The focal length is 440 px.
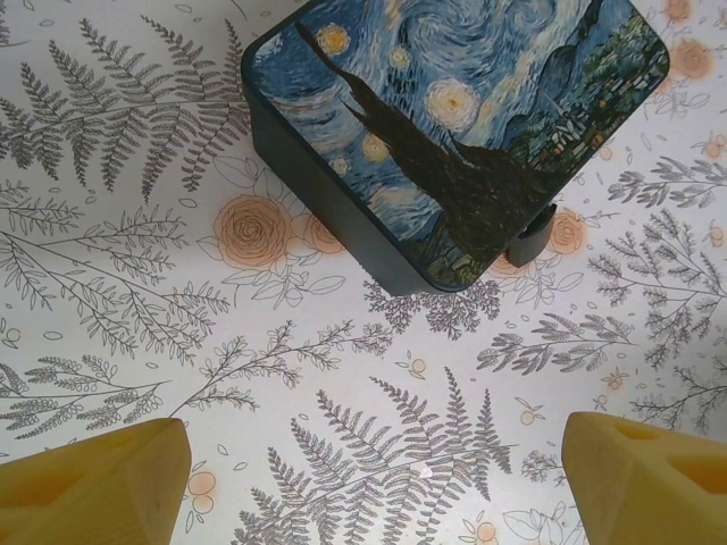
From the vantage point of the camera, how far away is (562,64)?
0.199 metres

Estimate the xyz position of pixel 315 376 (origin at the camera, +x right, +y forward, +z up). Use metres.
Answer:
(-0.028, 0.234, -0.055)

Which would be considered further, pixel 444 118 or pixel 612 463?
pixel 444 118

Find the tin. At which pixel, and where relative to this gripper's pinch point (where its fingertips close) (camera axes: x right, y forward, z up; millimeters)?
[454,125], offset (35, 91, 96)

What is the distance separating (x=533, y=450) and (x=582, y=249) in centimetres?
12.6

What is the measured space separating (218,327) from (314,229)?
0.072 m

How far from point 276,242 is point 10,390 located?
142mm

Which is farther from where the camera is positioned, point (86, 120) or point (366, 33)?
point (86, 120)

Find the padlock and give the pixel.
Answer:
[532,236]

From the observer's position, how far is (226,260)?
0.232 m

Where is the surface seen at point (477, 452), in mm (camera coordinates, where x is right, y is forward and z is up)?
(62, 249, -101)

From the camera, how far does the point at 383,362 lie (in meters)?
0.243

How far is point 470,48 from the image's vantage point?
0.624ft

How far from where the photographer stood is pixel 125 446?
0.077 m

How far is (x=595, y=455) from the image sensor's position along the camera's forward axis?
8.1 centimetres

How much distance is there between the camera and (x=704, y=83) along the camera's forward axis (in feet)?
1.034

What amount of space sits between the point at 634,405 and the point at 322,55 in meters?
0.269

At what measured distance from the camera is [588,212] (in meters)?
0.282

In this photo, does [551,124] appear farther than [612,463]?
Yes
